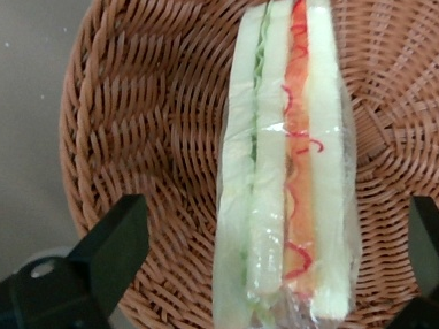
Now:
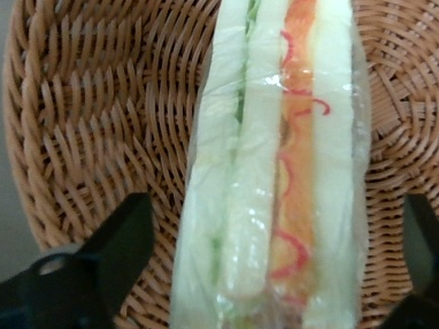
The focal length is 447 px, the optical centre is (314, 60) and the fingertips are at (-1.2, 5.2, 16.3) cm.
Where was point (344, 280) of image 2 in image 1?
[340, 278]
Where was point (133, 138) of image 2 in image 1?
[163, 172]
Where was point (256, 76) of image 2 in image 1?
[265, 124]
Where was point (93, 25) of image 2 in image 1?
[128, 82]
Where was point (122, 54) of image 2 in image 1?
[151, 102]
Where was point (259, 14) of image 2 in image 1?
[263, 71]
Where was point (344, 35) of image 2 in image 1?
[332, 86]
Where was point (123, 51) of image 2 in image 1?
[151, 99]
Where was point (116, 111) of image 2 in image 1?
[148, 150]
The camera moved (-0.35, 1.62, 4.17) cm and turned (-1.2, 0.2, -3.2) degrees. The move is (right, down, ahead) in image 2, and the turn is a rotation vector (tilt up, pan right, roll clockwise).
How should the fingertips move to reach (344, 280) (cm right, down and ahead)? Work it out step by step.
Same point in image 1: (340, 278)
Lens distortion: small
Corrected for the turn = (340, 278) rotated by (1.2, -0.2, 3.2) degrees = (326, 268)
Disparity in x = 326 − 344 = -18 px
Pixels from centre = 326 − 314 = 12 px
Depth = (focal length × move right − pixels from centre × move ahead) ÷ disparity = (447 × (-0.35) − 12 × 4.17) ÷ (-18) = (-156.45 − 50.04) ÷ (-18) = -206.49 ÷ (-18) = 11.5 cm
Right of the camera = (x − centre x) × depth ÷ focal length = (344 − 314) × 11.5 ÷ 447 = 0.8 cm
Down from the camera = (y − centre y) × depth ÷ focal length = (280 − 60) × 11.5 ÷ 447 = 5.7 cm
From the fingertips = (right, down, depth) − fingertips = (0.8, 5.7, 11.5) − (-1.2, 5.2, 16.3) = (2.0, 0.5, -4.8) cm
Between the fingers? maybe
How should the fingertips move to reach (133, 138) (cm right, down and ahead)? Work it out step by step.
Same point in image 1: (163, 172)
Lens distortion: small
Corrected for the turn = (163, 172) rotated by (1.2, -0.2, 3.2) degrees = (156, 154)
Disparity in x = 156 − 133 = 23 px
Pixels from centre = 156 − 314 = -158 px
Depth = (focal length × move right − pixels from centre × move ahead) ÷ disparity = (447 × (-0.35) − (-158) × 4.17) ÷ 23 = (-156.45 − (-658.86)) ÷ 23 = 502.41 ÷ 23 = 21.8 cm
Right of the camera = (x − centre x) × depth ÷ focal length = (133 − 314) × 21.8 ÷ 447 = -8.8 cm
Down from the camera = (y − centre y) × depth ÷ focal length = (138 − 60) × 21.8 ÷ 447 = 3.8 cm
From the fingertips = (right, down, depth) − fingertips = (-8.8, 3.8, 21.8) − (-1.2, 5.2, 16.3) = (-7.6, -1.4, 5.5) cm
Between the fingers? no
